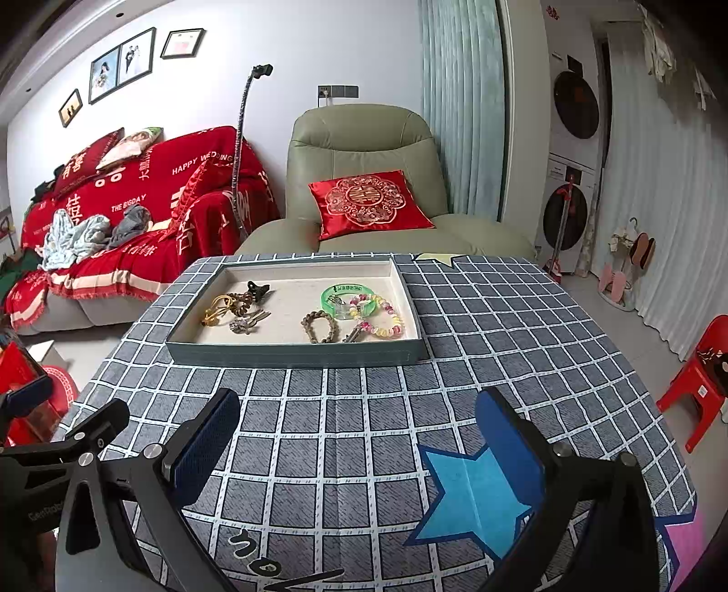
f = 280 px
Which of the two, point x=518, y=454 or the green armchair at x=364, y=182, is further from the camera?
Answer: green armchair at x=364, y=182
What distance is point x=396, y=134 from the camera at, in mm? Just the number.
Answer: 1168
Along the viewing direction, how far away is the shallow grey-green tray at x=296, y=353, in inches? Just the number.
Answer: 10.8
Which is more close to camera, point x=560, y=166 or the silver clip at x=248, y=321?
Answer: silver clip at x=248, y=321
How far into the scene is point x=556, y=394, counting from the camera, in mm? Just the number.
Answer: 238
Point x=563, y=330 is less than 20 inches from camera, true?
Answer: yes
